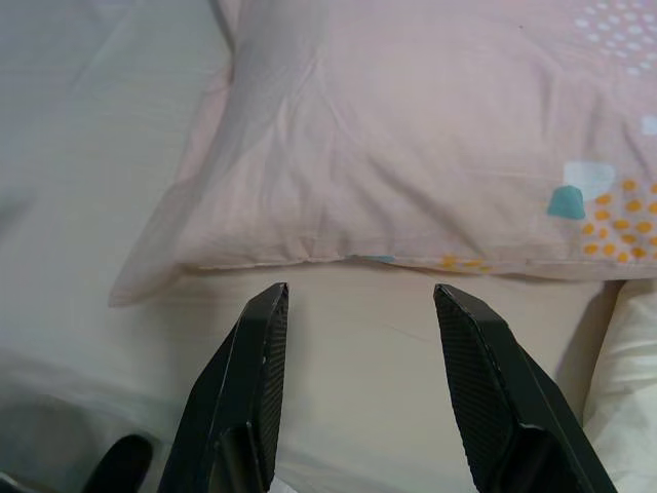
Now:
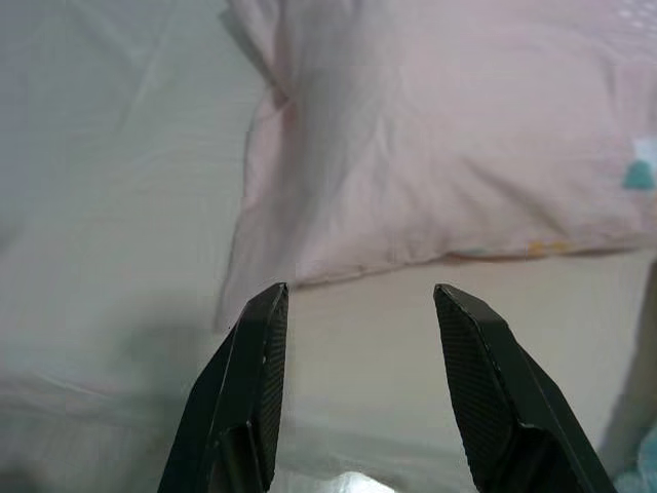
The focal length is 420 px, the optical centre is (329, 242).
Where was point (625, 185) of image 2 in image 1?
[550, 210]
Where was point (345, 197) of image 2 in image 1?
[233, 182]
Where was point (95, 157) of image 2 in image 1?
[42, 110]
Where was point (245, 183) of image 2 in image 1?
[182, 156]
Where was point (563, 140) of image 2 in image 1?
[483, 151]
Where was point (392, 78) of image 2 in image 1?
[306, 61]
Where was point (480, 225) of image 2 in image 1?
[385, 232]
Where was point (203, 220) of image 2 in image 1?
[132, 188]
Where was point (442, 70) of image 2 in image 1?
[362, 58]
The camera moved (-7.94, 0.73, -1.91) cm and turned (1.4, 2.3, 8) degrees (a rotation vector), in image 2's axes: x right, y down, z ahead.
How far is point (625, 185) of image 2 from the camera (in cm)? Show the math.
Match in image 1: (550, 210)
Lens distortion: small
Without the rotation = (550, 210) rotated by (-1.4, -2.3, -8) degrees = (523, 192)
Parallax in x = 523 − 625 = -102 px
Pixels from centre = 523 − 329 = 194 px
Depth = (focal length × move right − pixels from centre × move ahead) ÷ parallax = (420 × (-7.94) − 194 × (-1.91)) ÷ (-102) = (-3334.8 − (-370.54)) ÷ (-102) = -2964.26 ÷ (-102) = 29.1 cm
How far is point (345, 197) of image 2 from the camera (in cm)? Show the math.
Match in image 1: (233, 182)
Lens distortion: small
Without the rotation = (233, 182) rotated by (-1.4, -2.3, -8) degrees = (209, 207)
Parallax in x = 209 − 345 = -136 px
Pixels from centre = 209 − 329 = -120 px
Depth = (focal length × move right − pixels from centre × move ahead) ÷ parallax = (420 × (-7.94) − (-120) × (-1.91)) ÷ (-136) = (-3334.8 − 229.2) ÷ (-136) = -3564 ÷ (-136) = 26.2 cm
